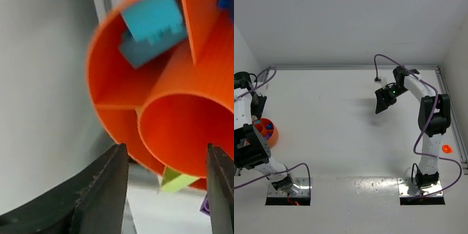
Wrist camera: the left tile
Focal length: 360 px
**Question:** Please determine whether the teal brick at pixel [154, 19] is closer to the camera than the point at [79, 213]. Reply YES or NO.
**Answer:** NO

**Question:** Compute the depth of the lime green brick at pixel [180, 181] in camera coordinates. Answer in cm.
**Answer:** 23.1

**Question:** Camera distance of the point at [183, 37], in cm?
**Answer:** 21.2

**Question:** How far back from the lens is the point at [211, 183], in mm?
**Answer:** 111

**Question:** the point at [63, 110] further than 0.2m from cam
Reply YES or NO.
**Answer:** YES

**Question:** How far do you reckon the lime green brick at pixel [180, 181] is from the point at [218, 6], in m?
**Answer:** 0.112

